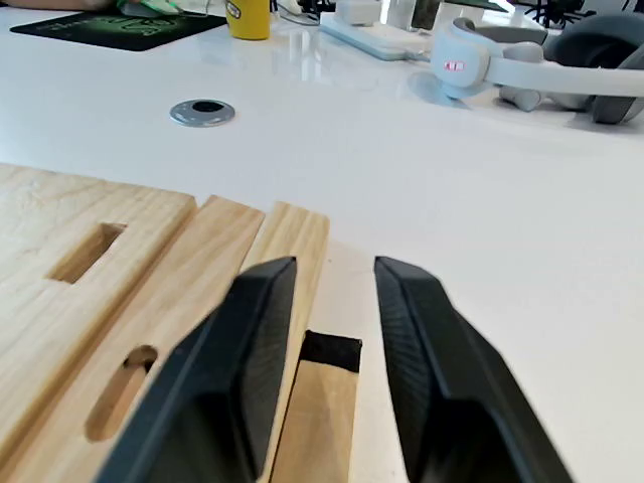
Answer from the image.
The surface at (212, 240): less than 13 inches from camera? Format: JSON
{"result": true}
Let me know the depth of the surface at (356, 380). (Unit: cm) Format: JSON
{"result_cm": 11.6}
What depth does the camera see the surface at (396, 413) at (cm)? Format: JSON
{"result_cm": 7.7}
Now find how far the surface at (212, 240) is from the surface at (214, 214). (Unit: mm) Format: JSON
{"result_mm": 20}
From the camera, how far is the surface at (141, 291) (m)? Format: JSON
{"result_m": 0.129}
